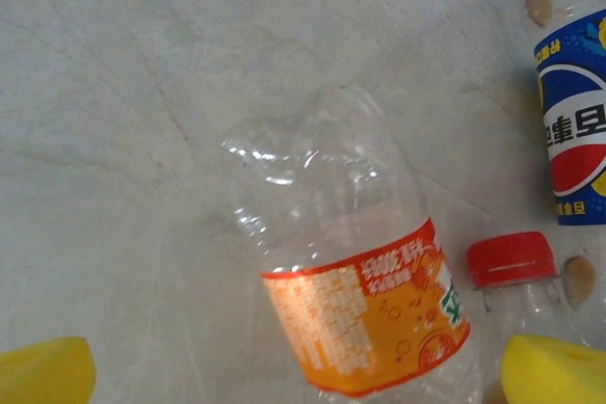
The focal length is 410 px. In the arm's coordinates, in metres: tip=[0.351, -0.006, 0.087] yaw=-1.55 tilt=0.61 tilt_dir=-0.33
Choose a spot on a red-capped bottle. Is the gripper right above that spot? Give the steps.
Red-capped bottle: pixel (510, 258)
Spot straight below the gripper: (254, 314)
Error right in the picture ~ 0.091 m
Error up in the picture ~ 0.021 m
Picture right, in the arm's axes = (cos(yaw), sin(yaw)) = (cos(-1.55), sin(-1.55)) = (0.021, -1.000)
Picture up, in the arm's axes = (-sin(yaw), cos(yaw)) = (1.000, 0.021)
Move = error right * picture right + error up * picture up = 0.091 * (0.021, -1.000) + 0.021 * (1.000, 0.021) = (0.023, -0.091) m
Target = tip + move = (0.351, -0.006) + (0.023, -0.091) = (0.374, -0.097) m
Length of the move = sqrt(0.023**2 + (-0.091)**2) = 0.094 m
Lined up (within 0.02 m)? 0.094 >= 0.02, so no
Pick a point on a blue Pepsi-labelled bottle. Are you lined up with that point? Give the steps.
Blue Pepsi-labelled bottle: pixel (589, 129)
Spot straight below the gripper: (254, 314)
Error right in the picture ~ 0.115 m
Error up in the picture ~ 0.067 m
Picture right, in the arm's axes = (cos(yaw), sin(yaw)) = (cos(-1.55), sin(-1.55)) = (0.021, -1.000)
Picture up, in the arm's axes = (-sin(yaw), cos(yaw)) = (1.000, 0.021)
Move = error right * picture right + error up * picture up = 0.115 * (0.021, -1.000) + 0.067 * (1.000, 0.021) = (0.069, -0.114) m
Target = tip + move = (0.351, -0.006) + (0.069, -0.114) = (0.420, -0.120) m
Length of the move = sqrt(0.069**2 + (-0.114)**2) = 0.133 m
Lined up (within 0.02 m)? 0.133 >= 0.02, so no
